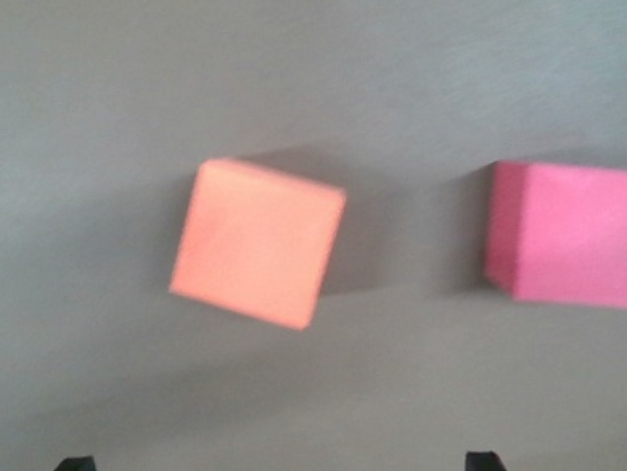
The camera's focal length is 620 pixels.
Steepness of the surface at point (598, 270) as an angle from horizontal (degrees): 0
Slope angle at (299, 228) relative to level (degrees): 2
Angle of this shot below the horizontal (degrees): 82
